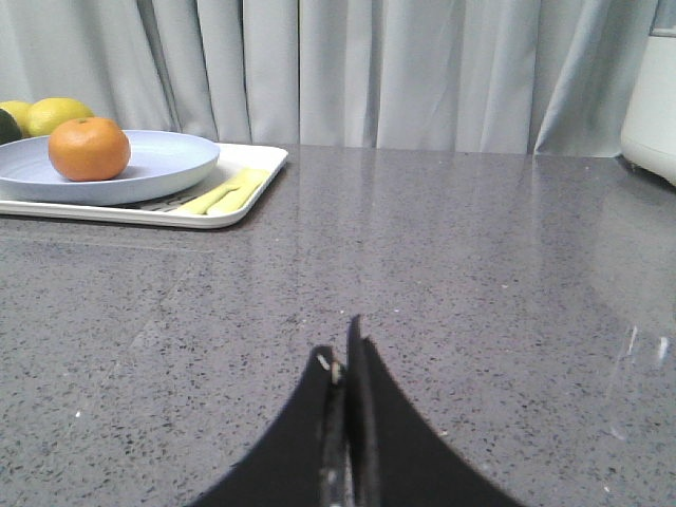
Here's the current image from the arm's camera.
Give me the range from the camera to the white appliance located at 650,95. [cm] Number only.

59.0

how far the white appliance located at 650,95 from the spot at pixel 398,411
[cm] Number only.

64.1

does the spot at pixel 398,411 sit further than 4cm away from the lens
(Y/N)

Y.

